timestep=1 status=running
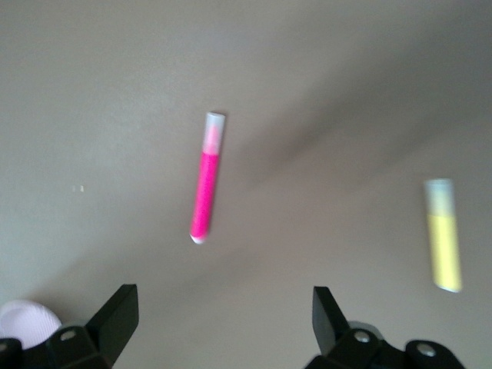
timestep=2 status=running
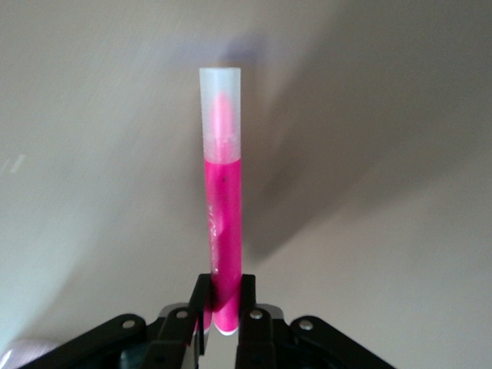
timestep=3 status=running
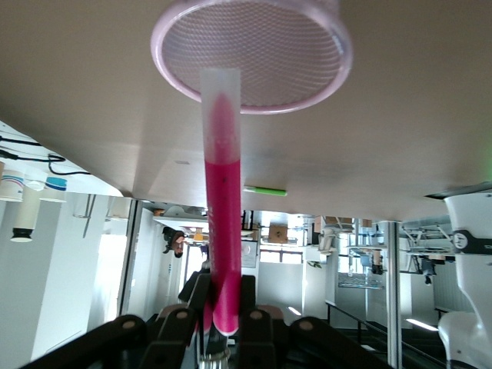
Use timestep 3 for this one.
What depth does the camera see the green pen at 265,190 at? 0.859 m.
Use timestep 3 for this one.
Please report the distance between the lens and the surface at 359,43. 0.243 m.
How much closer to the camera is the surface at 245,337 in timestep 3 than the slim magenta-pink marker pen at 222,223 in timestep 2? 0.030 m.
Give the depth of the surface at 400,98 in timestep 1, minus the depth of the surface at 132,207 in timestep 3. -1.138 m.
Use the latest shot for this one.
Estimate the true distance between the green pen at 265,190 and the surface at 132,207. 0.808 m.
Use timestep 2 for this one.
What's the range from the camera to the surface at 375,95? 0.131 m.
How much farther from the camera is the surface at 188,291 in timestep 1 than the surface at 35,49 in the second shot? 0.230 m.
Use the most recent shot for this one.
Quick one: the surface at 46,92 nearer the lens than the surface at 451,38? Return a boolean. False
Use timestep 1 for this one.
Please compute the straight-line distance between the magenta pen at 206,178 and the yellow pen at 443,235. 0.251 m.
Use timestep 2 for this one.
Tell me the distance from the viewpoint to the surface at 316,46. 0.122 m.
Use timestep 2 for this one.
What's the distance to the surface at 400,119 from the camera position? 0.136 m.
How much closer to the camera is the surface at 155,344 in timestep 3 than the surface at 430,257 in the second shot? 0.084 m.
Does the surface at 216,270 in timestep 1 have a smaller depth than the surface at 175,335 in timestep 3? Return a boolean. False
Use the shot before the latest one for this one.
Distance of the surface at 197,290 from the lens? 0.140 m.
